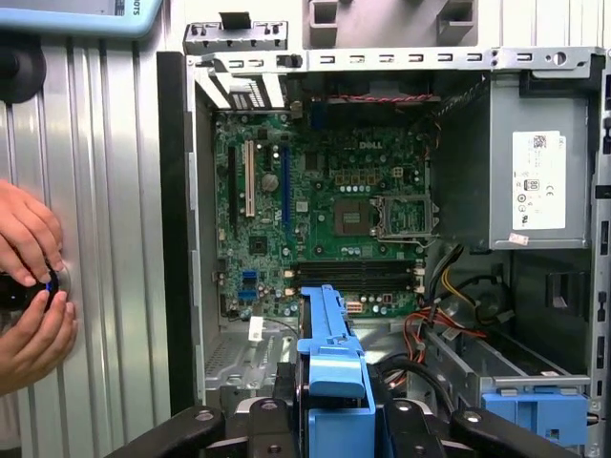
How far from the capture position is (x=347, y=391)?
11.6 cm

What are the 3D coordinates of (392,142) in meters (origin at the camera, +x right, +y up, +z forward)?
(0.101, 0.106, 0.436)

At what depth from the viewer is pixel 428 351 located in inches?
16.85

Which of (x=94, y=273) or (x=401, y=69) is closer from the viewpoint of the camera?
(x=401, y=69)

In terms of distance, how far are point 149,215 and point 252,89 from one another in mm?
210

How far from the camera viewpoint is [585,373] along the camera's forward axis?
0.32 m

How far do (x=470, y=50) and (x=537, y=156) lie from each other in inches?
3.93

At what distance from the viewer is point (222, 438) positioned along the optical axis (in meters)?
0.10

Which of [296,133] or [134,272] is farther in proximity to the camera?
[134,272]

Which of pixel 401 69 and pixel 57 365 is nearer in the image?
pixel 401 69

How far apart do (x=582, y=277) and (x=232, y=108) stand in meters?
0.38

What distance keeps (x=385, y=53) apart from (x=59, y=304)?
445 mm

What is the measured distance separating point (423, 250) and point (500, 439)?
360 millimetres

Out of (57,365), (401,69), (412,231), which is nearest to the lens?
(401,69)

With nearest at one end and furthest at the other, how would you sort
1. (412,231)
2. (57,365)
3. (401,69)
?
(401,69) → (412,231) → (57,365)

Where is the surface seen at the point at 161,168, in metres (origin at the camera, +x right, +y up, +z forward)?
(-0.109, 0.050, 0.285)

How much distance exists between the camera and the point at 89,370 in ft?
1.56

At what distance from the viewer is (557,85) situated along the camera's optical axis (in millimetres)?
287

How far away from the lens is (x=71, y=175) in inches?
18.04

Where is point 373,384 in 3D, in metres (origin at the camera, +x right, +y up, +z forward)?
(0.024, -0.053, 0.133)

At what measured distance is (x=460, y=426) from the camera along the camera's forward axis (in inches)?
4.04

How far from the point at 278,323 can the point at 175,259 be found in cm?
19.9

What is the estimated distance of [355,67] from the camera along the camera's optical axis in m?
0.28
